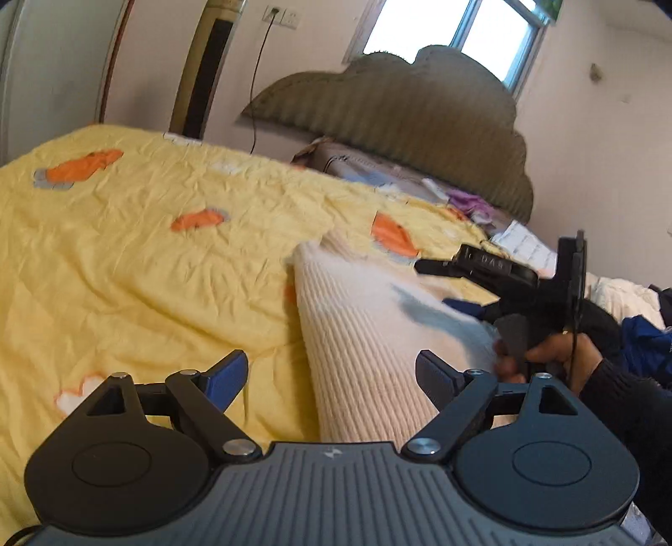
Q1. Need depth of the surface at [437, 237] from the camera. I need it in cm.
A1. Somewhere near 69.7 cm.

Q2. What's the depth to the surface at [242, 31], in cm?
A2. About 102.3 cm.

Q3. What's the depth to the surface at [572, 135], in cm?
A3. Somewhere near 166.5 cm.

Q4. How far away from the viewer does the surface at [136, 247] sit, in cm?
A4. 28.5 cm, roughly.

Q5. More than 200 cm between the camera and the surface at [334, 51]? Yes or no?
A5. No.

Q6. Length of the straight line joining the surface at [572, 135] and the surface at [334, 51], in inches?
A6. Just about 73.2 in.

